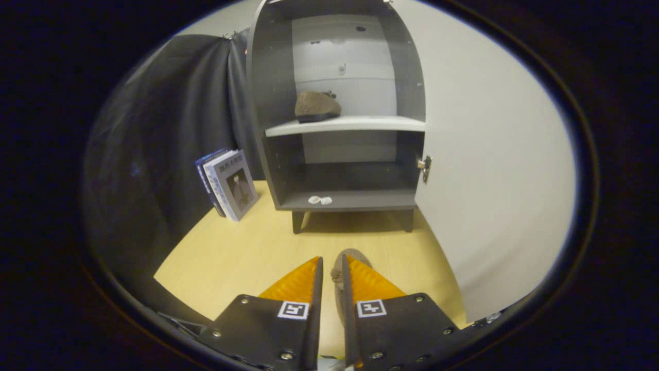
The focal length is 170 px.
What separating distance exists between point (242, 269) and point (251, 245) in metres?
0.10

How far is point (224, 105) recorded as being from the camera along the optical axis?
59.1cm

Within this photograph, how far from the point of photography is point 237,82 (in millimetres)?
543

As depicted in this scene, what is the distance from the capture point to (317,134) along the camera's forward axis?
1.917 feet

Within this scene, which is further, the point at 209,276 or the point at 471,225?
the point at 209,276

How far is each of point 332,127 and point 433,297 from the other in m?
0.47

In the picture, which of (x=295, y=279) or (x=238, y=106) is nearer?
(x=295, y=279)

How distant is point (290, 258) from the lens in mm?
398

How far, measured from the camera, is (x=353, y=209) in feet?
1.25

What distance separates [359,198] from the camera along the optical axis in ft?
1.35

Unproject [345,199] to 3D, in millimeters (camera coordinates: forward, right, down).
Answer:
(409, 27, 21)

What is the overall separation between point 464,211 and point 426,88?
269 mm

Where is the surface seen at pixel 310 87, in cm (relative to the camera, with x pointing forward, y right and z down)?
(46.9, -8.0, -40.9)

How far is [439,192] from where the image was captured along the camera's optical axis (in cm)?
26.6

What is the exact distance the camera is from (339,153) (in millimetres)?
628

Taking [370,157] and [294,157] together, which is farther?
[370,157]

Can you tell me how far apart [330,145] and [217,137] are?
0.56m

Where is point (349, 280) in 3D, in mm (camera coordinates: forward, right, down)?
(100, 11, 69)

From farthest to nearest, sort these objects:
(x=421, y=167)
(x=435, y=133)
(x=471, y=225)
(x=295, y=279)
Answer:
(x=421, y=167), (x=435, y=133), (x=471, y=225), (x=295, y=279)

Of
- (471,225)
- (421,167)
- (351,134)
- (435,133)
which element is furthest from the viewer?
(351,134)

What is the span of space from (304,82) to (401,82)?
12.64 inches

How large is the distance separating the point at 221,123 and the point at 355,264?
2.854ft

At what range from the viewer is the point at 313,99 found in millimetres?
284
